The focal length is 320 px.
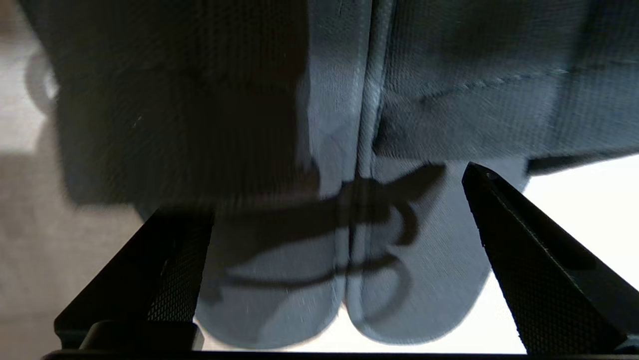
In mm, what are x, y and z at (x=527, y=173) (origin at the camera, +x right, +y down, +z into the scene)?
(98, -3, 152)

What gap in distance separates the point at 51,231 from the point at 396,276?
0.157m

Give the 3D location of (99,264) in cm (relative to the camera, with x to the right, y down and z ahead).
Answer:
(-10.0, 3.8, 14.3)

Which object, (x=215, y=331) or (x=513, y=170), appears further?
(x=215, y=331)

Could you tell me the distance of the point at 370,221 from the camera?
0.144m

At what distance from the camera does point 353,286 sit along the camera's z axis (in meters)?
0.169

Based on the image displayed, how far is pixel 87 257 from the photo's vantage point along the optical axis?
141 mm

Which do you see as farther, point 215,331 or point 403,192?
point 215,331

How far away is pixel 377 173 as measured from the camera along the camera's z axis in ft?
0.443

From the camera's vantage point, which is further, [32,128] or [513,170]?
[513,170]

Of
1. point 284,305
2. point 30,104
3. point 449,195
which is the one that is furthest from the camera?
point 284,305

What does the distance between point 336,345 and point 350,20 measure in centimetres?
18.0

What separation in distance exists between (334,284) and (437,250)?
5.5 centimetres

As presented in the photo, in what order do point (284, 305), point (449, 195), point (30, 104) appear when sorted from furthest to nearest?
point (284, 305), point (449, 195), point (30, 104)

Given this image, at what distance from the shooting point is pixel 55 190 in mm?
124

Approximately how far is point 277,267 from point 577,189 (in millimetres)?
174

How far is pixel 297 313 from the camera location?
17.4 centimetres

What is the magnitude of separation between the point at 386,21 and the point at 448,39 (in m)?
0.024

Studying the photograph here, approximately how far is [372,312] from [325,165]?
0.099 meters

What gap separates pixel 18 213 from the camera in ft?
0.413

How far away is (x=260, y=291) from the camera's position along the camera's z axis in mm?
162

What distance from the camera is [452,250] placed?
0.529ft

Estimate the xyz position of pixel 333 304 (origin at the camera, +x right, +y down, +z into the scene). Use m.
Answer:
(0.007, 0.068, 0.177)
